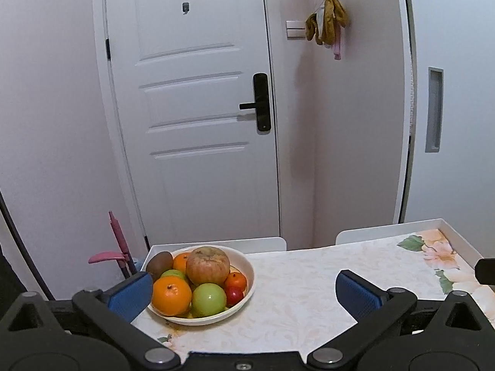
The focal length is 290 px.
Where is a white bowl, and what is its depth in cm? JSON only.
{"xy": [238, 260], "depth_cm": 52.7}
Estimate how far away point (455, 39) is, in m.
0.43
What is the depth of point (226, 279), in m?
0.46
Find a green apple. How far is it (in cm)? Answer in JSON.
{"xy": [208, 298], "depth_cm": 40.5}
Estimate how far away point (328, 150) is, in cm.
114.8
